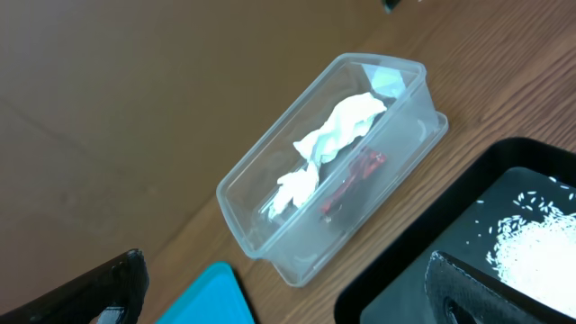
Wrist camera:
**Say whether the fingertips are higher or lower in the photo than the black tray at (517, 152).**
lower

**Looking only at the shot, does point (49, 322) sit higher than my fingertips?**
no

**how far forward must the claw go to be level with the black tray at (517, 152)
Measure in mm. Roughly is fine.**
209

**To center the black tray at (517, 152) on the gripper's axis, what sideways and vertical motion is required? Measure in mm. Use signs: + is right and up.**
(241, -47)

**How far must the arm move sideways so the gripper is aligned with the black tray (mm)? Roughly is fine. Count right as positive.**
241

